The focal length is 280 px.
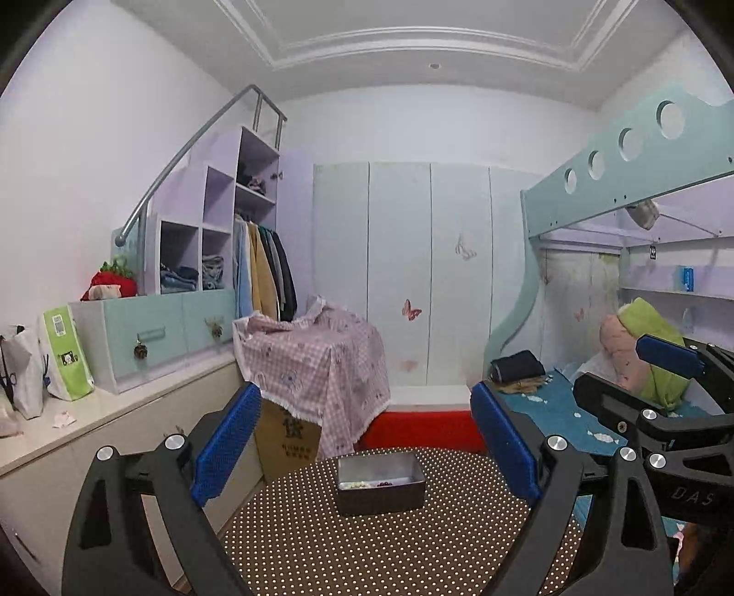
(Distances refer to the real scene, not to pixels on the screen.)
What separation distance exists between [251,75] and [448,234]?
6.075ft

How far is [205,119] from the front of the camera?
130.6cm

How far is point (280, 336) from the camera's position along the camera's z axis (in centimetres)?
127.9

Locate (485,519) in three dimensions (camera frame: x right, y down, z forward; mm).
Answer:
(192, 348, 338)

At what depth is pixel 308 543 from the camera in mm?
312

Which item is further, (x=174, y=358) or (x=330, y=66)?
(x=330, y=66)

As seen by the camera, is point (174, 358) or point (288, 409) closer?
point (174, 358)

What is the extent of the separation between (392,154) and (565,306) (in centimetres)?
158.5

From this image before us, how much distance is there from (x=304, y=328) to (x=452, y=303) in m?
0.916

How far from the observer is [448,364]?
5.846 feet

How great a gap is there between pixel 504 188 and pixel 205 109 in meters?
2.055

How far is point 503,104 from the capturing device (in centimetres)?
156.8

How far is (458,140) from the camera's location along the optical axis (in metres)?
1.653

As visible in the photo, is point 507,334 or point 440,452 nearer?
point 440,452

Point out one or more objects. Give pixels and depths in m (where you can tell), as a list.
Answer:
- round brown polka-dot table (390, 550): 0.300 m
- red bench (422, 431): 1.473 m
- cloth-covered cardboard box (317, 367): 1.064 m
- grey metal tin (380, 482)
- low cabinet counter (92, 417)

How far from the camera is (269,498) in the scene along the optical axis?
409mm

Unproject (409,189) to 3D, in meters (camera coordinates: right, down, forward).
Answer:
(0.269, -0.767, 1.718)

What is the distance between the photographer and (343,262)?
71.41 inches
